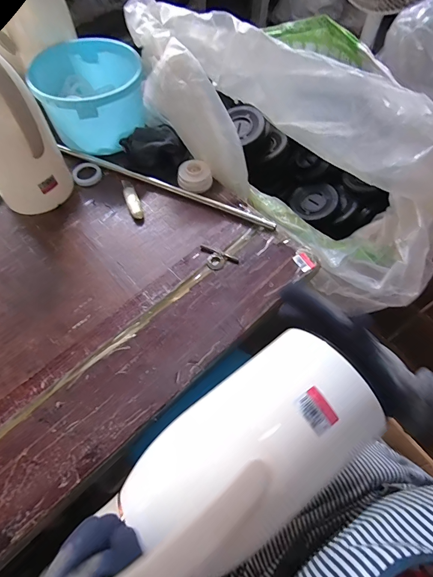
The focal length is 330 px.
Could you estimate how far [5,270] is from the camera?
0.554m

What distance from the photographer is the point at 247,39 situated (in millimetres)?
604

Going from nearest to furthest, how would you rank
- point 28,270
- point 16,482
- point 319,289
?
1. point 16,482
2. point 28,270
3. point 319,289

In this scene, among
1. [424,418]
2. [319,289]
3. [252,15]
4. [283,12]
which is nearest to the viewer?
[424,418]

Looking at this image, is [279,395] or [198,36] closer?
[279,395]

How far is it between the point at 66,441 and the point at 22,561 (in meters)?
0.425

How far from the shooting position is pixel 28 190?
1.923ft

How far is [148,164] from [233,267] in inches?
11.00

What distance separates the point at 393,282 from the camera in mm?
591

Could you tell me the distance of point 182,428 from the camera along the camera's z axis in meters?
0.313

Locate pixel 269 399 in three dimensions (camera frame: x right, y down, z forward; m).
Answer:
(0.053, 0.110, 0.323)

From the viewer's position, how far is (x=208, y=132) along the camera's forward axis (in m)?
0.617

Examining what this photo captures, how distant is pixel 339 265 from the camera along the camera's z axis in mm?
605

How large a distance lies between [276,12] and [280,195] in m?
1.969

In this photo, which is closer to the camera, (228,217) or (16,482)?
(16,482)

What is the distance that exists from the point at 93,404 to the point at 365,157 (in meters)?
0.614

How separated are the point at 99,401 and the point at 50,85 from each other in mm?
645

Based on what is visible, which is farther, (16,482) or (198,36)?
(198,36)

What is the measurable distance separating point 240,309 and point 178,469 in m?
0.283

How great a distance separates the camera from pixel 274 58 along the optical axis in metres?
0.608

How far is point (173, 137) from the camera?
0.631 metres

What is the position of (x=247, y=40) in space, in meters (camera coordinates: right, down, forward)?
(0.057, -0.450, 0.606)

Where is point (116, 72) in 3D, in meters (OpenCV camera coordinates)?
(-0.217, -0.468, 0.718)
